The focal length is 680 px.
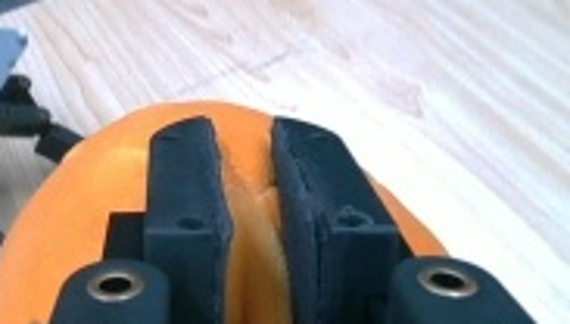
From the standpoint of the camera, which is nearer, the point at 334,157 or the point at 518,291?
the point at 334,157

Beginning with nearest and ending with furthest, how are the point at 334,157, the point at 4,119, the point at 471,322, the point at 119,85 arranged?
the point at 471,322
the point at 334,157
the point at 4,119
the point at 119,85

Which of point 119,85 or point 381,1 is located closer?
point 119,85

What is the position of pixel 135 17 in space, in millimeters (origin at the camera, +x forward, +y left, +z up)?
(495, 113, 109)

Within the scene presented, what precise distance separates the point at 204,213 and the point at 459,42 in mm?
433

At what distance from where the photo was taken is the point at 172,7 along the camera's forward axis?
0.501m

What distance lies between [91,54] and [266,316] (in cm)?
41.1

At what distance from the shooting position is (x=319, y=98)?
0.444 meters

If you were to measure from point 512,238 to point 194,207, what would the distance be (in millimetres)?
329

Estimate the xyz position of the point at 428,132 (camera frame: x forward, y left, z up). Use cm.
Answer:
(42.9, -8.5, 1.9)

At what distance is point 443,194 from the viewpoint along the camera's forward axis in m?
0.399

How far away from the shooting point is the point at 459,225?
1.263ft

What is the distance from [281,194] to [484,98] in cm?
37.5

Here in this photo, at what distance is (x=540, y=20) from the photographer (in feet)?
1.645

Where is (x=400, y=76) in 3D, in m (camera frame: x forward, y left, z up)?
(0.461, -0.074, 0.057)

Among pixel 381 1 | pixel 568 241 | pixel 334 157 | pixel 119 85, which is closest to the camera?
pixel 334 157

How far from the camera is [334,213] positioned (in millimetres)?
82

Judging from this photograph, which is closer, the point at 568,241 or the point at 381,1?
the point at 568,241

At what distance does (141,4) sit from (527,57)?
275 millimetres

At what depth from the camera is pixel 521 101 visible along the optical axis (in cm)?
44.8

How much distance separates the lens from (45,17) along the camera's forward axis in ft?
1.617

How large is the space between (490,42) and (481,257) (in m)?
0.176

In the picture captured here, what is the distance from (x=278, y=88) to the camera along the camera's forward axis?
1.472ft
